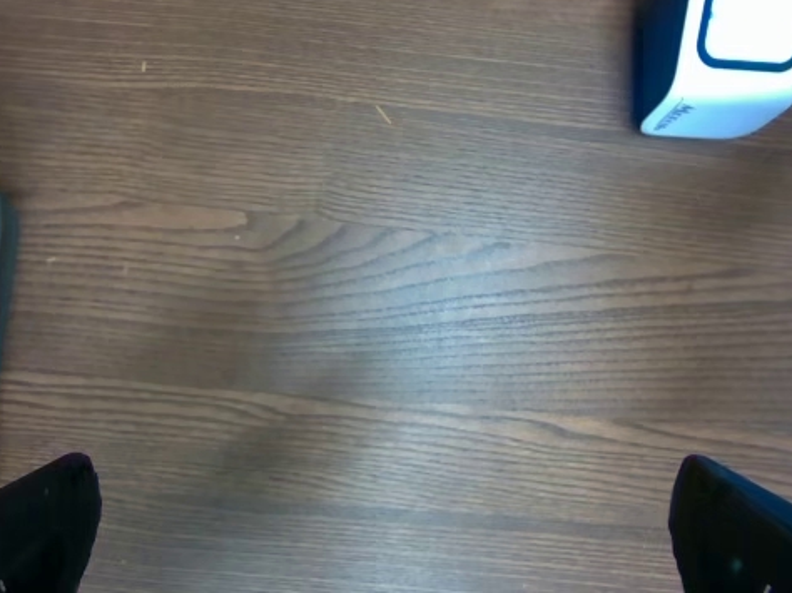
How should the TCP move, along its own three axes, to reach the white barcode scanner located at (722, 49)?
right by 22.1 cm / up by 6.2 cm / forward by 31.0 cm

